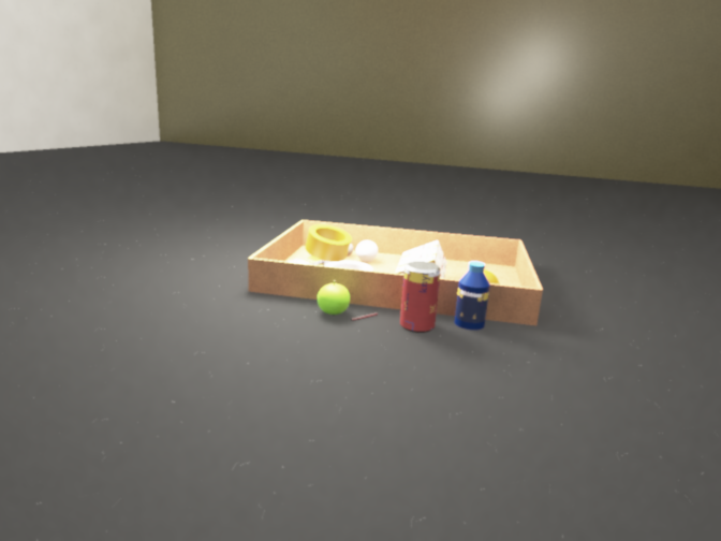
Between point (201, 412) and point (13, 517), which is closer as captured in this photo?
point (13, 517)

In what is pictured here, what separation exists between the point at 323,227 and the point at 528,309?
1.749 ft

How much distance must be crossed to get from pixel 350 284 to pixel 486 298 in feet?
0.90

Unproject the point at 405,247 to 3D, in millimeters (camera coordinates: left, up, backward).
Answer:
(-123, 64, -1444)

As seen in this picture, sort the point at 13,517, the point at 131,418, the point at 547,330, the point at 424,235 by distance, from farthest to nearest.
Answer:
the point at 424,235 > the point at 547,330 > the point at 131,418 > the point at 13,517

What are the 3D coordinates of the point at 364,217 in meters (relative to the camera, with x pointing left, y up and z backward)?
(-0.014, 0.195, -1.921)

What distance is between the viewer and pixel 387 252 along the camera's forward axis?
4.783 feet

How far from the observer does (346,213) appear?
6.492ft

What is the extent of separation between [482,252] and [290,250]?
513 mm

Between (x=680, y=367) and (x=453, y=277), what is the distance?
1.718 feet

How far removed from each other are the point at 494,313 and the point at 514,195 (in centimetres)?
166.9

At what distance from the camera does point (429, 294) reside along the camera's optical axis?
0.95 m

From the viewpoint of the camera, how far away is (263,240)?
5.033ft

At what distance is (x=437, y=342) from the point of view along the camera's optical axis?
935 millimetres

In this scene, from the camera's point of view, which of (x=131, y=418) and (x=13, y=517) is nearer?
(x=13, y=517)

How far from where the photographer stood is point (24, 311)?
965 millimetres

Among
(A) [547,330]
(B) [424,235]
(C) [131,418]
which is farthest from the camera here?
(B) [424,235]

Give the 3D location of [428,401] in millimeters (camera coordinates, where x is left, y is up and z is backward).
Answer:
(-97, -187, -747)

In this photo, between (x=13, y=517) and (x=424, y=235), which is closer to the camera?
(x=13, y=517)

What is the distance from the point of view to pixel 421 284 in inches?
36.99

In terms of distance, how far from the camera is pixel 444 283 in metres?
1.04

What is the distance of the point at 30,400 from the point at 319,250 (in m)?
0.68

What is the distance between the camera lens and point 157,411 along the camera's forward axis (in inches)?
27.02
